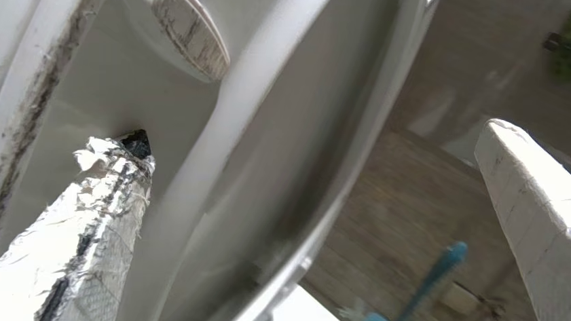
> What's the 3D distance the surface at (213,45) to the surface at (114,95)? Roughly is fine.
Approximately 1 in
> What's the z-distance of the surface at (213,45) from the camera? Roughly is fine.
Approximately 5 in
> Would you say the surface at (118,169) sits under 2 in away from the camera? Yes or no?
No
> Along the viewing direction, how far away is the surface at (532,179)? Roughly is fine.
Approximately 4 in
